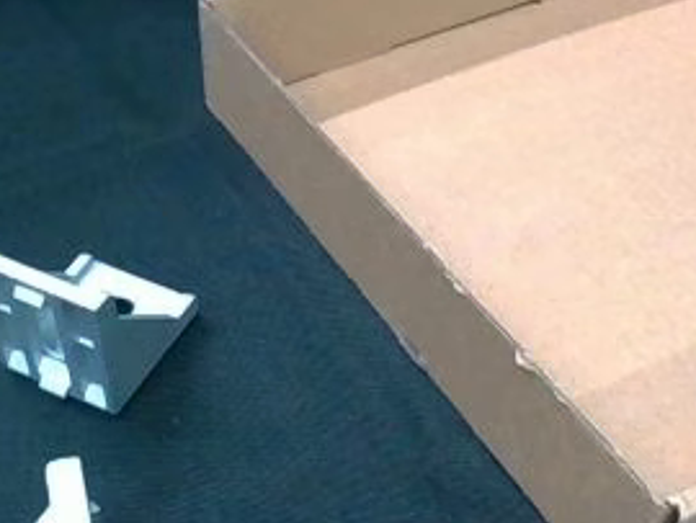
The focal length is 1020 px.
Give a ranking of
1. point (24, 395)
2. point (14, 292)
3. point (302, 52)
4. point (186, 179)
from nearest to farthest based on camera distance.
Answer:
point (14, 292), point (24, 395), point (186, 179), point (302, 52)

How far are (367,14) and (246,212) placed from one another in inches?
3.30

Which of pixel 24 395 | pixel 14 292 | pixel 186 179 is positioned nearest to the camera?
pixel 14 292

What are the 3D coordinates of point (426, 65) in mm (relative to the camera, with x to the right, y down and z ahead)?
(26, -64, 344)

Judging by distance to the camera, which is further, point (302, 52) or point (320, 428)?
point (302, 52)

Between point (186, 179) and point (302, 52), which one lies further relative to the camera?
point (302, 52)

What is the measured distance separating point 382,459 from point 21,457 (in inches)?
3.35

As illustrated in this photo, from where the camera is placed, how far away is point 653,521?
0.20 meters

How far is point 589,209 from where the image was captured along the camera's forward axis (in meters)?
0.30

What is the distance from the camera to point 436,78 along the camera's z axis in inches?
13.36

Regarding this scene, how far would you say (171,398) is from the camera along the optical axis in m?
0.25

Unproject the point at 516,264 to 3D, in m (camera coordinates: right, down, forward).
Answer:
(0.046, 0.001, 0.285)

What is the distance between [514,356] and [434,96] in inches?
5.39

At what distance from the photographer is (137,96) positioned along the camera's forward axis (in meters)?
0.33

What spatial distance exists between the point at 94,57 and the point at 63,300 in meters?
0.15

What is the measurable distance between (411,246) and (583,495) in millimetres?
68

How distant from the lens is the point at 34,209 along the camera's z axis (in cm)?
28.8

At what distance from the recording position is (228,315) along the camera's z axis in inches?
10.48

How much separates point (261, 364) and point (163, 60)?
131mm

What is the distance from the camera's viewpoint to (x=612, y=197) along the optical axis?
305 millimetres

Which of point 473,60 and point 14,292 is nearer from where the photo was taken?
point 14,292

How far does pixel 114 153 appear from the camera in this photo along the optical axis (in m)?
0.31

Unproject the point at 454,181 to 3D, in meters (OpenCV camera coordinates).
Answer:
(0.031, -0.023, 0.305)
